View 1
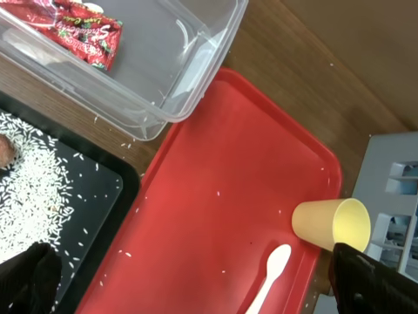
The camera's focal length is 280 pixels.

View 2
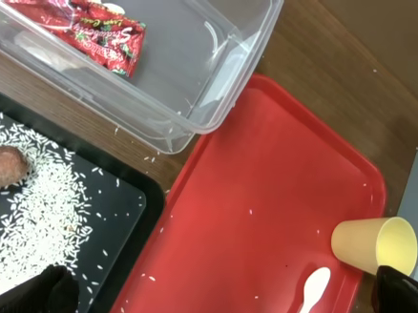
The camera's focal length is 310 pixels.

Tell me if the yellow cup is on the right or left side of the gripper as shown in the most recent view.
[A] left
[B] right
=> [B]
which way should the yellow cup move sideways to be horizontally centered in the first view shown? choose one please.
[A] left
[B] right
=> [A]
